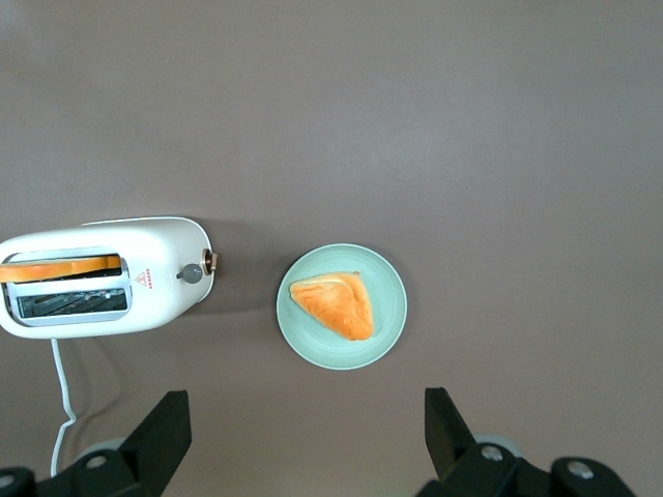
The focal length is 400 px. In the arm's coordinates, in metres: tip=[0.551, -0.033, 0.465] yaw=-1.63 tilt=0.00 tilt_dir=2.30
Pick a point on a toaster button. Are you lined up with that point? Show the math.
Toaster button: pixel (192, 272)
Where the gripper would land: (332, 245)
Offset right in the image ≈ -0.166 m
Offset up in the image ≈ -0.014 m
Image right, in the arm's axes = (cos(yaw), sin(yaw)) = (cos(-1.63), sin(-1.63)) = (-0.059, -0.998)
Image up, in the arm's axes = (-sin(yaw), cos(yaw)) = (0.998, -0.059)
Move = offset right · image right + offset up · image up = -0.166 · (-0.059, -0.998) + (-0.014) · (0.998, -0.059) = (-0.004, 0.166) m
Target = tip + move = (0.551, -0.033) + (-0.004, 0.166) = (0.547, 0.133) m
Length of the move = √((-0.004)² + 0.166²) = 0.166 m
Lined up (within 0.02 m)? 0.166 ≥ 0.02, so no
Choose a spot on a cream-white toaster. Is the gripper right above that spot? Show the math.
Cream-white toaster: pixel (104, 276)
Where the gripper would land: (332, 245)
Offset right in the image ≈ -0.271 m
Offset up in the image ≈ -0.016 m
Image right, in the arm's axes = (cos(yaw), sin(yaw)) = (cos(-1.63), sin(-1.63)) = (-0.059, -0.998)
Image up, in the arm's axes = (-sin(yaw), cos(yaw)) = (0.998, -0.059)
Move = offset right · image right + offset up · image up = -0.271 · (-0.059, -0.998) + (-0.016) · (0.998, -0.059) = (0.000, 0.271) m
Target = tip + move = (0.551, -0.033) + (0.000, 0.271) = (0.551, 0.238) m
Length of the move = √(0.000² + 0.271²) = 0.271 m
Lined up (within 0.02 m)? 0.271 ≥ 0.02, so no
